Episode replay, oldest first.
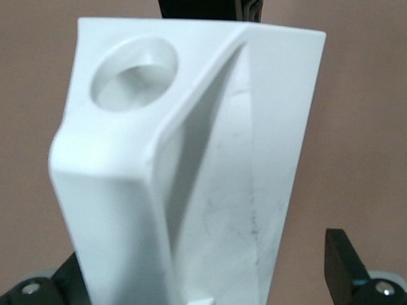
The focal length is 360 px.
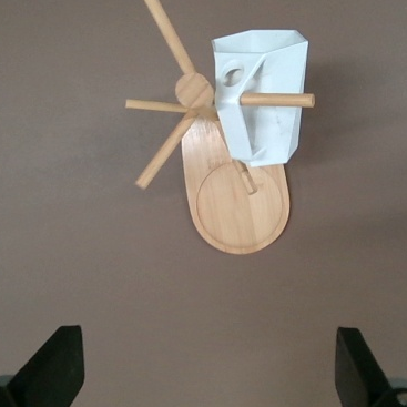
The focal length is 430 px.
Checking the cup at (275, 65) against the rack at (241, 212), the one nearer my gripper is the cup.
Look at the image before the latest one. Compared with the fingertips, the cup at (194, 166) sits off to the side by 6 millimeters to the left.
